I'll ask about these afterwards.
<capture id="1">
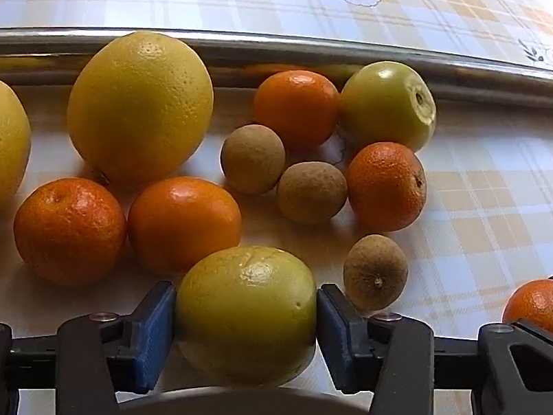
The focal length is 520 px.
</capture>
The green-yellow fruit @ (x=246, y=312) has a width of 1.5 inches.
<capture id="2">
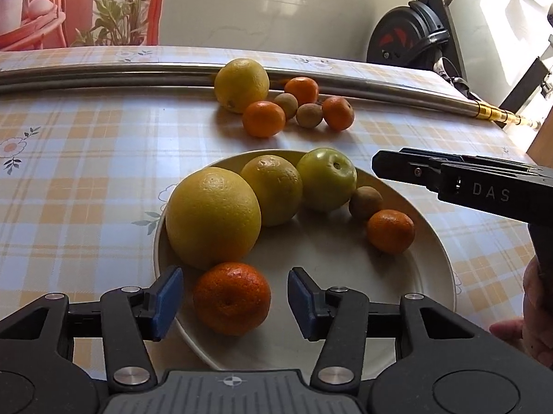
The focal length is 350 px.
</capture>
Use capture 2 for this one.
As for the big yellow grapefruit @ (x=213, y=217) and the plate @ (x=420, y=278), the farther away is the plate.
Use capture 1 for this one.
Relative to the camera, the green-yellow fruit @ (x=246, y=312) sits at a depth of 4.9 inches.
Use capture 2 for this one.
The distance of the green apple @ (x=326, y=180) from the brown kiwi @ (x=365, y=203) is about 1.5 inches.
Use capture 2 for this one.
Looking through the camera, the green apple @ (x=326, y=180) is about 9.2 inches away.
